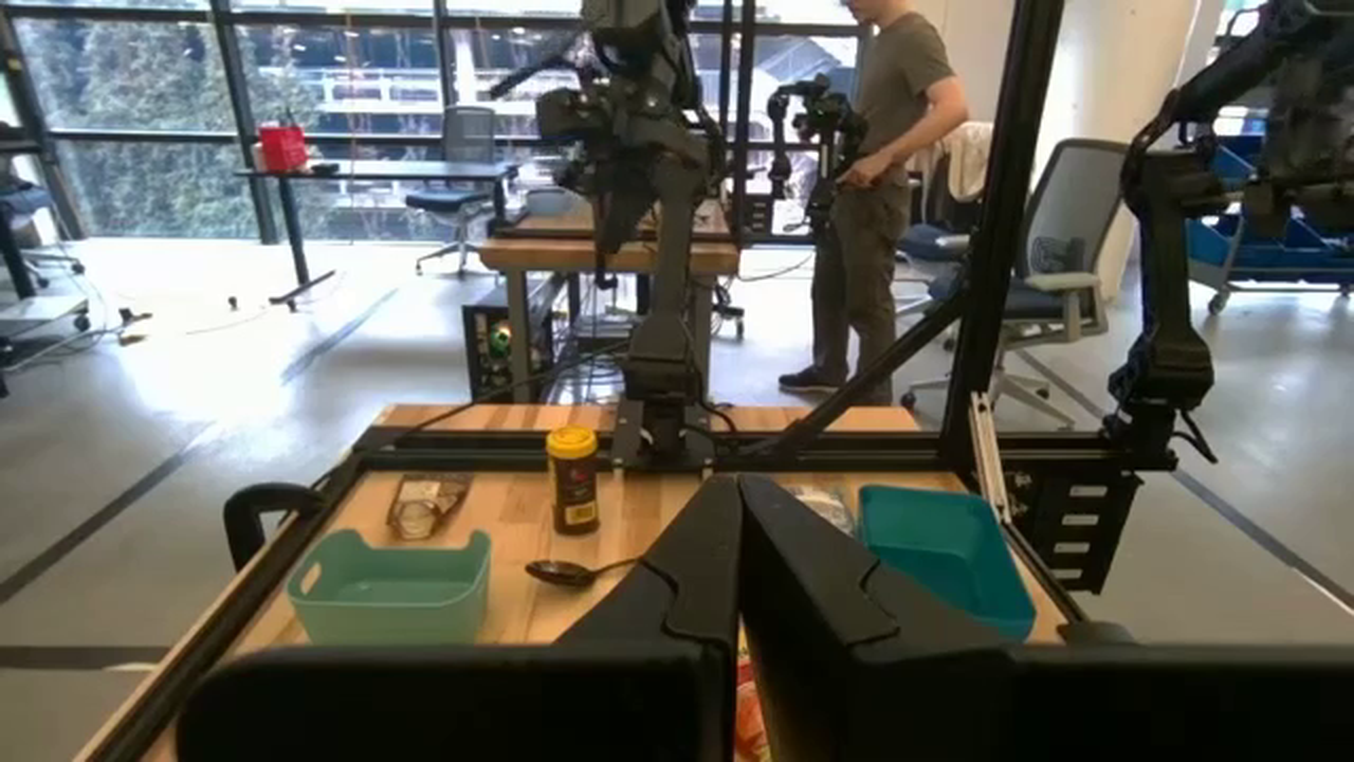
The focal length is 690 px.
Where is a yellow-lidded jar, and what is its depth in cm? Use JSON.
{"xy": [572, 443], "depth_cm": 68.6}
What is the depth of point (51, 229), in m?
4.226
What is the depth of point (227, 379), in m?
3.114
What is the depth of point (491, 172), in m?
3.872
